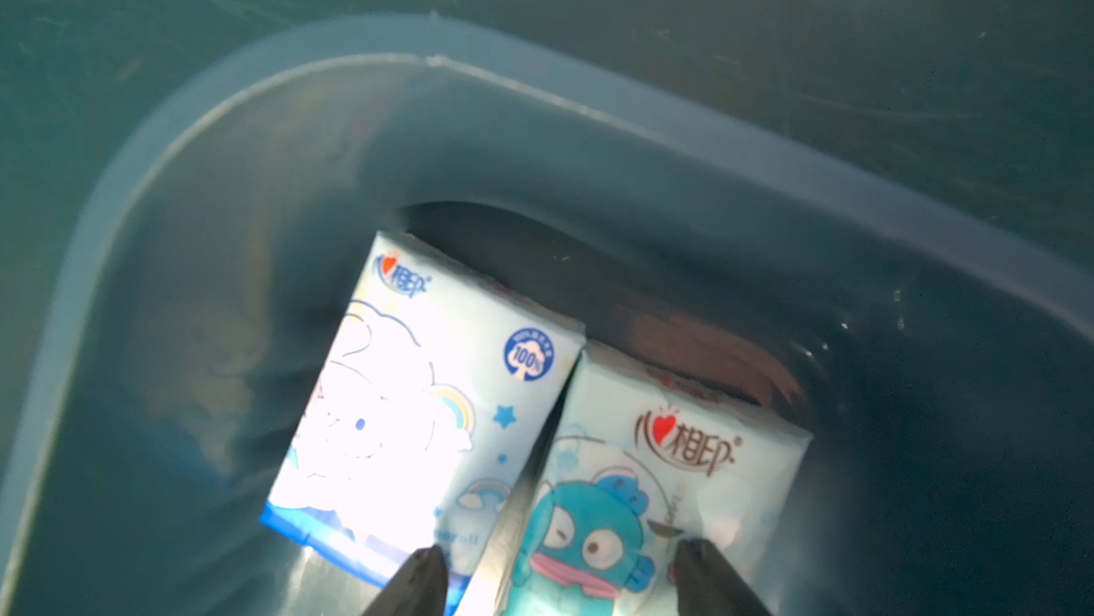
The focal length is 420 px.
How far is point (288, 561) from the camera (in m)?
0.13
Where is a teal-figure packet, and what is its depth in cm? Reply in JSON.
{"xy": [638, 522], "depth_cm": 8.5}
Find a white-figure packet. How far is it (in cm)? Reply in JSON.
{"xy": [414, 411], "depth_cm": 8.7}
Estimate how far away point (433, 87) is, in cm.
6.1
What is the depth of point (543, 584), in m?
0.09
